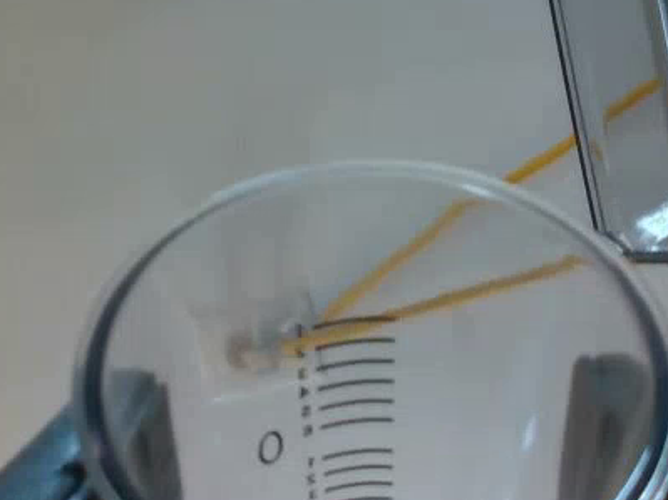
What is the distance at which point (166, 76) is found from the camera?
87.7 cm

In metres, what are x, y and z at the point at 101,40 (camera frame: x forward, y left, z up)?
(0.827, 0.190, 0.171)

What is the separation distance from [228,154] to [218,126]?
0.087ft

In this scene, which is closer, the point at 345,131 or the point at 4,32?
the point at 4,32

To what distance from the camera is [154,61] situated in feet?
2.861

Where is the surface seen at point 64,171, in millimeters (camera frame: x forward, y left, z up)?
(807, 214, 63)

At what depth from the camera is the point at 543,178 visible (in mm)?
908

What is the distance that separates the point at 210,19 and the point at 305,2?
0.086 metres

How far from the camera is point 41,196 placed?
2.607 feet

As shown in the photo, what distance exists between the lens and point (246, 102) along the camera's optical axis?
0.901 meters

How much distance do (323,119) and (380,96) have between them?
2.22 inches

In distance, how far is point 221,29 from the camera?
88.8 centimetres

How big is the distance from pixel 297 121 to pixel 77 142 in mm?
200

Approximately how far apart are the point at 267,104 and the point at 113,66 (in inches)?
5.57

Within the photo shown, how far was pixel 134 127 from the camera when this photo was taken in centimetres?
86.8

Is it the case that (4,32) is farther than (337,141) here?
No

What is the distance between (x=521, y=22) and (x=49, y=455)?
2.856 feet

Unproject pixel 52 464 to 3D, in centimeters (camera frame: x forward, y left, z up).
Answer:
(9.3, 2.5, -1.9)

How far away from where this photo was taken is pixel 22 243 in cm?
78.3

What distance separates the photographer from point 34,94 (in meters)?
0.786
